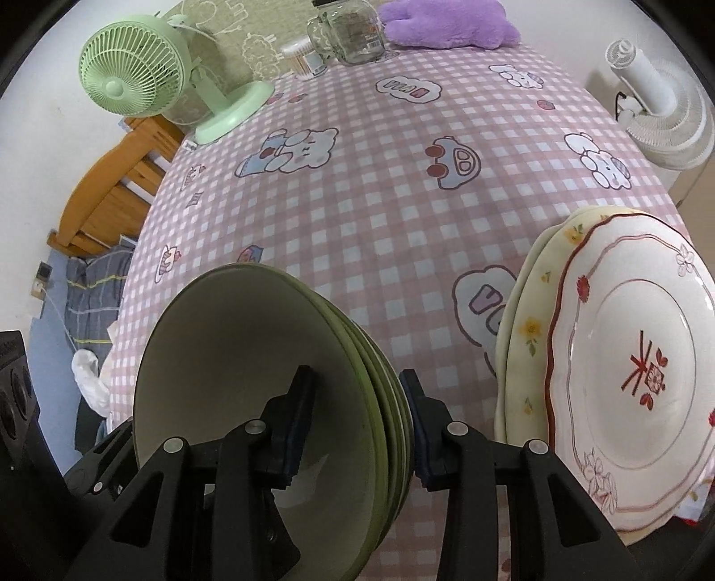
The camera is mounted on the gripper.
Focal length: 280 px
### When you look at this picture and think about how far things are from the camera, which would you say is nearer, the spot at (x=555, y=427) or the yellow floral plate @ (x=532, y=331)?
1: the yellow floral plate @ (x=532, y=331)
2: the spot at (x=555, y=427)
2

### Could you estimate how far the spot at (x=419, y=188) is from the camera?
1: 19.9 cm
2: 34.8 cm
1

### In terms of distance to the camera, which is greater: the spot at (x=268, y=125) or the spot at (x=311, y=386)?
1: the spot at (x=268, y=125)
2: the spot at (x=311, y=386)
1

